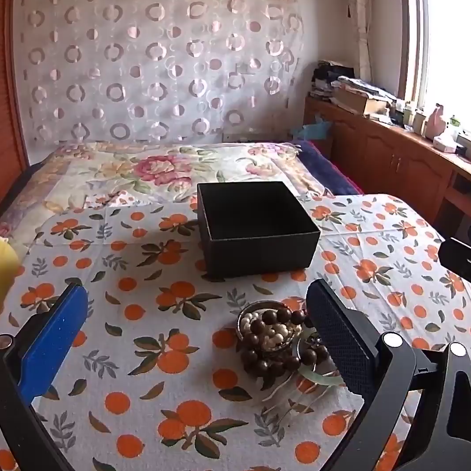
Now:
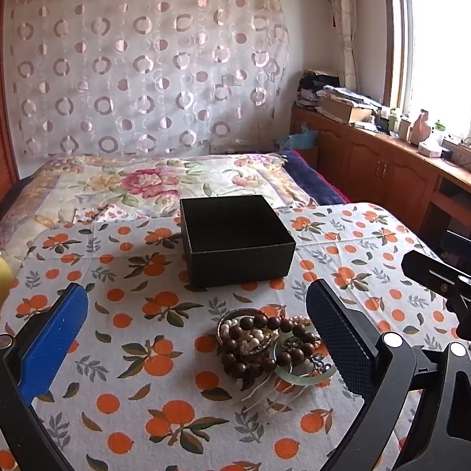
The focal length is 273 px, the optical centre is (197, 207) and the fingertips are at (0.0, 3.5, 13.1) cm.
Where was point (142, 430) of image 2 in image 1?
[154, 432]
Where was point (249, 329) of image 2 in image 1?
[272, 324]
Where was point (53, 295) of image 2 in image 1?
[60, 284]
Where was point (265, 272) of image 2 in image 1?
[286, 262]
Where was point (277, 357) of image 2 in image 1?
[301, 354]
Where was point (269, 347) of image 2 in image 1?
[293, 344]
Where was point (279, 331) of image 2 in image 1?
[302, 326]
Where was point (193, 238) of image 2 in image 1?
[212, 224]
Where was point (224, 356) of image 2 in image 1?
[244, 353]
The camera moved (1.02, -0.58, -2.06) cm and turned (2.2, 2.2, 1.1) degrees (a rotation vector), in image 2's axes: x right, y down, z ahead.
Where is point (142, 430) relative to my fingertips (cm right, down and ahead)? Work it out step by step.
Same point in image 1: (154, 432)
Lens distortion: too large to triangulate
Depth by eye ≈ 16.7 cm
Right of the camera ≈ -4.6 cm
Down from the camera ≈ 18.5 cm
From the fingertips = (right, down, depth) - fingertips = (-4.6, 18.5, 16.7) - (0.0, 3.5, 13.1) = (-4.6, 15.0, 3.6) cm
Between the fingers? no
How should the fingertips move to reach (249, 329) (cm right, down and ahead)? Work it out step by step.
Same point in image 1: (272, 324)
Lens distortion: too large to triangulate
Depth by eye ≈ 23.4 cm
Right of the camera ≈ 4.9 cm
Down from the camera ≈ 11.4 cm
From the fingertips = (right, down, depth) - fingertips = (4.9, 11.4, 23.4) - (0.0, 3.5, 13.1) = (4.9, 7.9, 10.3) cm
Between the fingers? no
